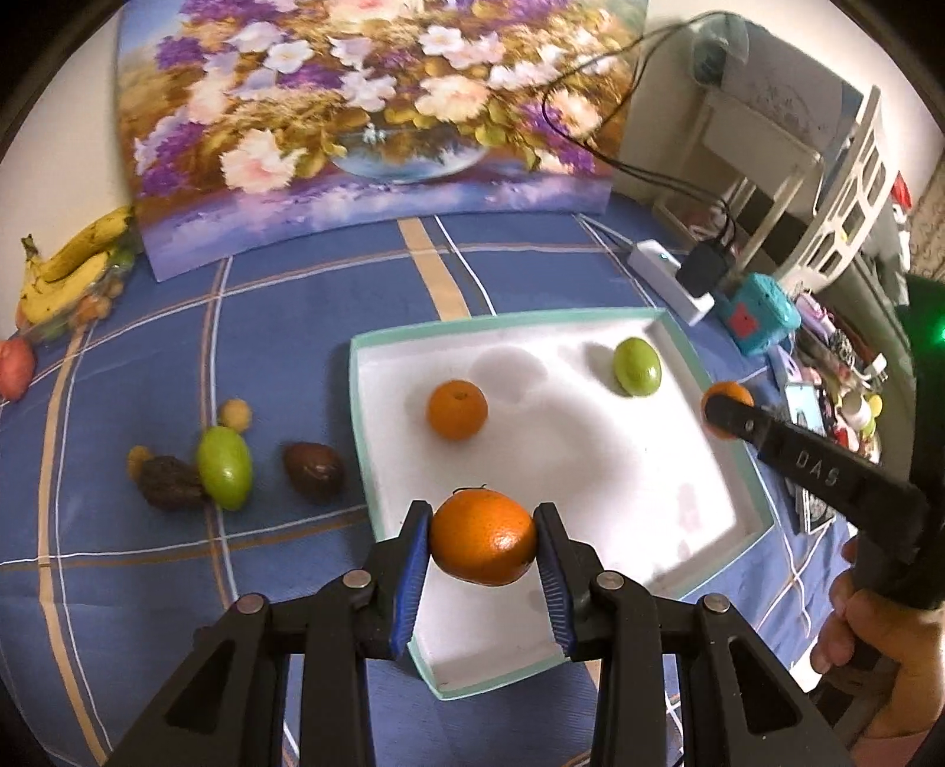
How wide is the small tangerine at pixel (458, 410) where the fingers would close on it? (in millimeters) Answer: 38 mm
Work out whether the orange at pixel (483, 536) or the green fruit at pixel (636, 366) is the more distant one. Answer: The green fruit
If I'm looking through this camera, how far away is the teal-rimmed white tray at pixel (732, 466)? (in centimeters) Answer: 26.1 cm
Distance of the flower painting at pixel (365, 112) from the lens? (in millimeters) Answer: 245 mm
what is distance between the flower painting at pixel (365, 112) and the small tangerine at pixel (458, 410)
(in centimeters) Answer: 30.4 cm
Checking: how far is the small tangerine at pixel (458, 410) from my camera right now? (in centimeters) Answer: 21.6 cm
